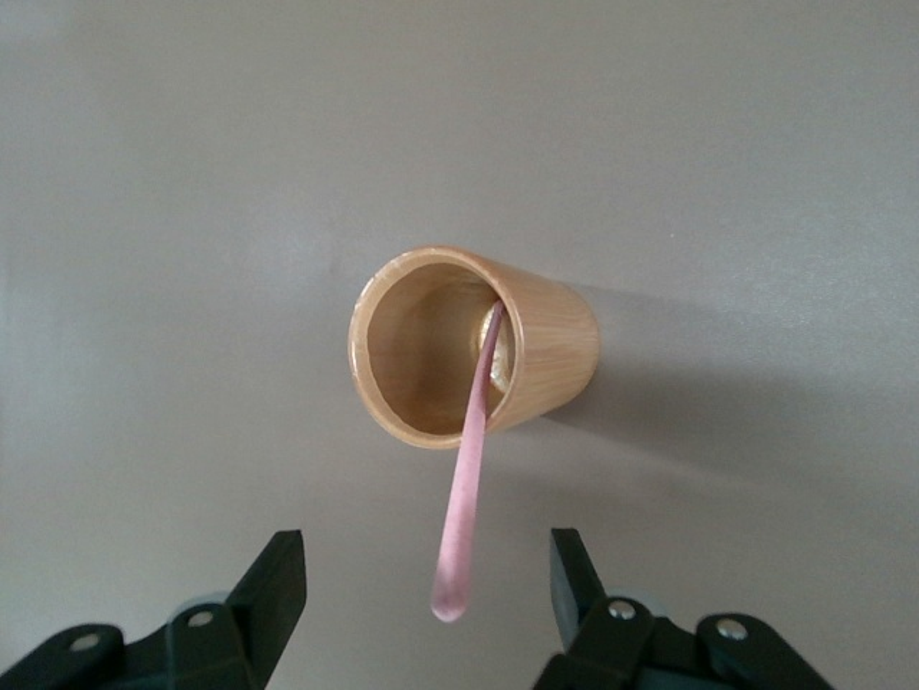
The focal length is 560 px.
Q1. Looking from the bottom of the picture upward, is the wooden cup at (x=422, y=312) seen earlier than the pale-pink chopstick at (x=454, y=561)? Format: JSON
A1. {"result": "no"}

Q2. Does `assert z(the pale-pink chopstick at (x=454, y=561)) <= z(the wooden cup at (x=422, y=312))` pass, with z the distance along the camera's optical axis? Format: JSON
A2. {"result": "yes"}

